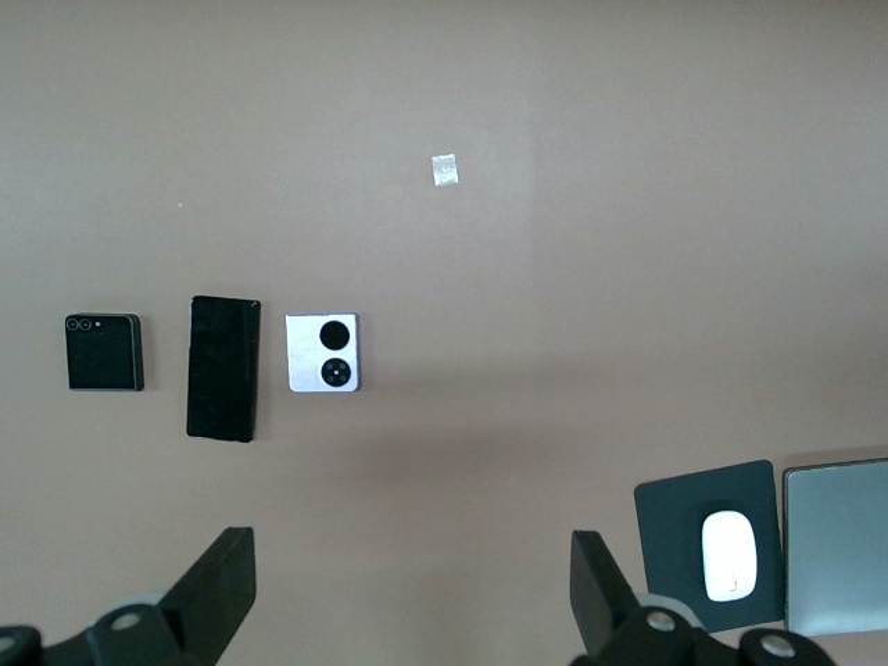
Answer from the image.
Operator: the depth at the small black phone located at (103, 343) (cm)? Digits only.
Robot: 57.1
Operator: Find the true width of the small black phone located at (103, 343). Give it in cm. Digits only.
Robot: 7.8
